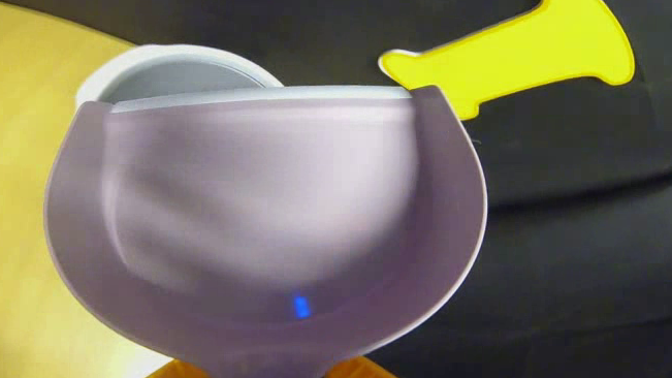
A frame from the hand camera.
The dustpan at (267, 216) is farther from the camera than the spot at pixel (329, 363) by 5.8 centimeters.
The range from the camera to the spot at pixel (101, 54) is 44.6 centimeters.
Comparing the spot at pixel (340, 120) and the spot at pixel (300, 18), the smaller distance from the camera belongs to the spot at pixel (340, 120).
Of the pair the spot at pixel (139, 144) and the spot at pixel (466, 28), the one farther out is the spot at pixel (466, 28).
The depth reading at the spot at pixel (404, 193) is 18.0 centimeters.
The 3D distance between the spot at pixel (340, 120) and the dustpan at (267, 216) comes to 7.2 centimeters.
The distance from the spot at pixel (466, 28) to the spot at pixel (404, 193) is 24.2 centimeters.
